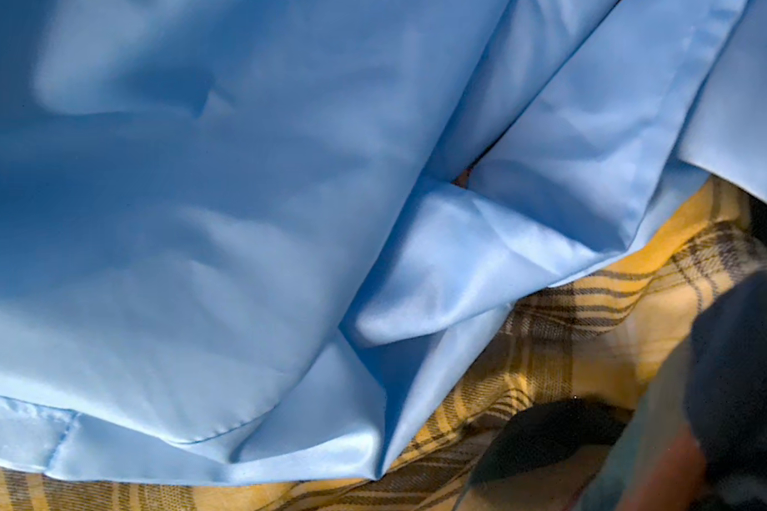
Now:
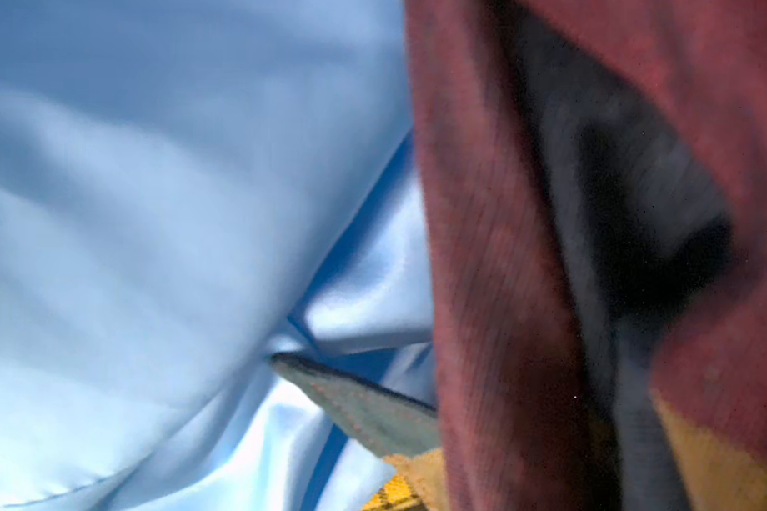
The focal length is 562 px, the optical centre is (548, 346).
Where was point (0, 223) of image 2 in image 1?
[193, 278]
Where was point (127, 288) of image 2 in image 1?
[254, 307]
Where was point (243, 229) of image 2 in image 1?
[313, 269]
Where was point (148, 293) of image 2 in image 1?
[265, 309]
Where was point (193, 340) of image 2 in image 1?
[290, 334]
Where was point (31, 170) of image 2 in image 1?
[204, 248]
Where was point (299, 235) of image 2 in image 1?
[344, 268]
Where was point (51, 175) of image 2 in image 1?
[213, 250]
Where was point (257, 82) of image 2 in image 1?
[314, 182]
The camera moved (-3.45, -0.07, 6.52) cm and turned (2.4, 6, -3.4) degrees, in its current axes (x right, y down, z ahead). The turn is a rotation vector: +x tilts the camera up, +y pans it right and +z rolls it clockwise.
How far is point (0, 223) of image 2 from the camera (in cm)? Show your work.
In image 1: (193, 278)
Lens distortion: small, but non-square pixels can throw off triangulation
Estimated depth ≈ 8.5 cm
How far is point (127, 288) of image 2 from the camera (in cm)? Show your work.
In image 1: (254, 307)
Lens distortion: small
With the camera's turn undone = (254, 307) rotated by (-2.4, -6, 3.4) degrees = (178, 309)
Parallax in x = 178 - 127 = 51 px
Pixels from centre = 178 - 548 = -370 px
Depth = (focal length * move right - pixels from centre * move ahead) / parallax = (562 * (-3.45) - (-370) * 6.52) / 51 = (-1938.9 - (-2412.4)) / 51 = 473.5 / 51 = 9.3 cm
